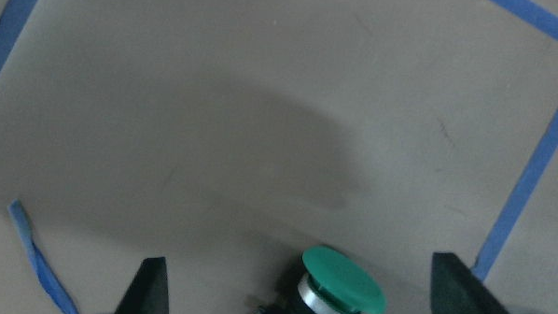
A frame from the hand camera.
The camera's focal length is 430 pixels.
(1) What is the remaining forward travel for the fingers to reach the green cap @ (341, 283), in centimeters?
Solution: around 0.7 cm
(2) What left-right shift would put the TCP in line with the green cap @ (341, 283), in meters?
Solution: right 0.018 m
